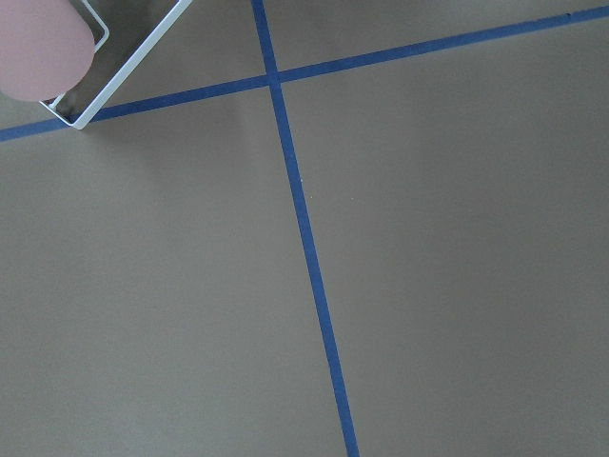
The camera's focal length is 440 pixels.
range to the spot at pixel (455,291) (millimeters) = 386
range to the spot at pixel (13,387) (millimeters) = 377
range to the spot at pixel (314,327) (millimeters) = 383
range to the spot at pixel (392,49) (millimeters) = 384
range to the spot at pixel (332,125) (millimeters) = 384
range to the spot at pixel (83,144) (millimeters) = 378
